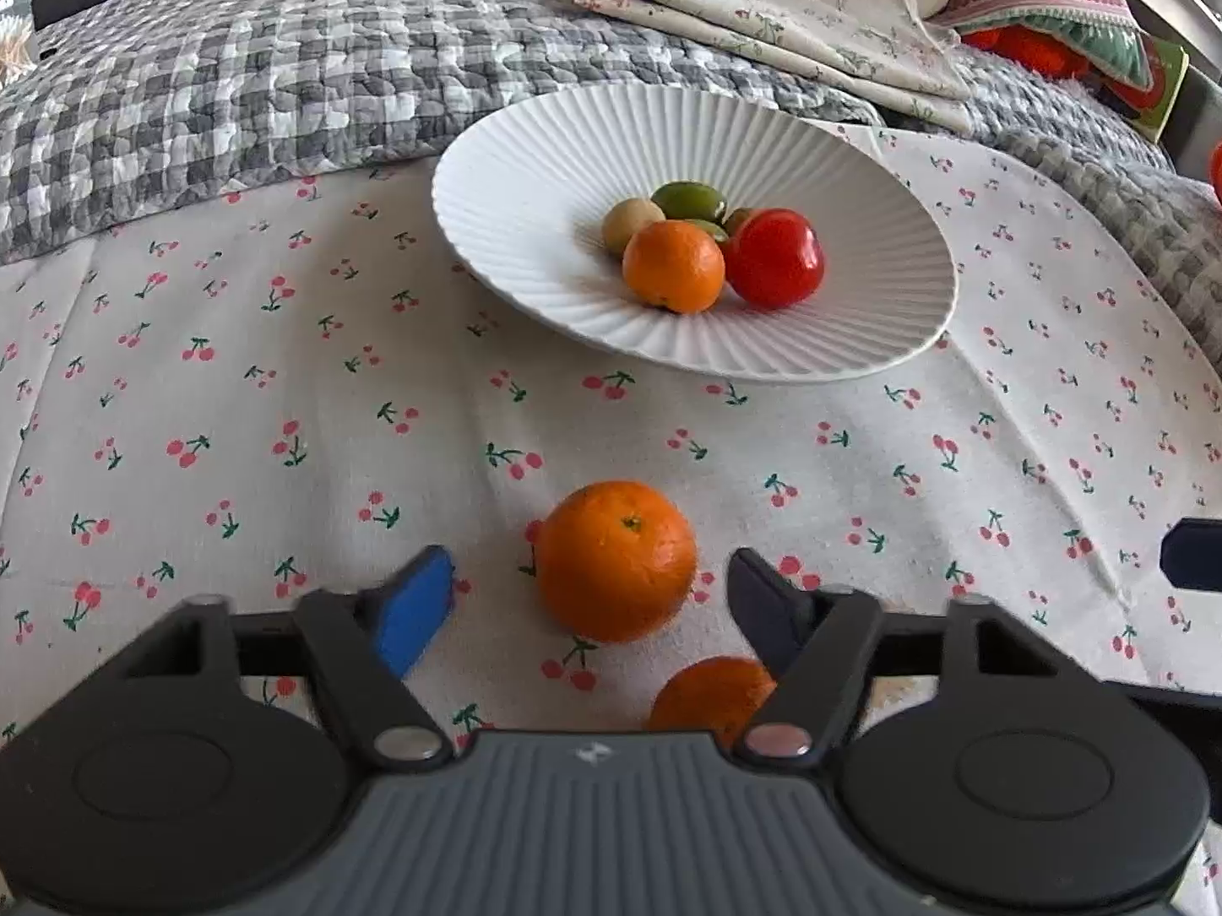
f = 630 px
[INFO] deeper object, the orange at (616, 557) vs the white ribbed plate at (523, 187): white ribbed plate
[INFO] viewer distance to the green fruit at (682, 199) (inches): 10.1
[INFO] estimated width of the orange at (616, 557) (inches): 1.6
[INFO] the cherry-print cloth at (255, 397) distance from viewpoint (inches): 8.0
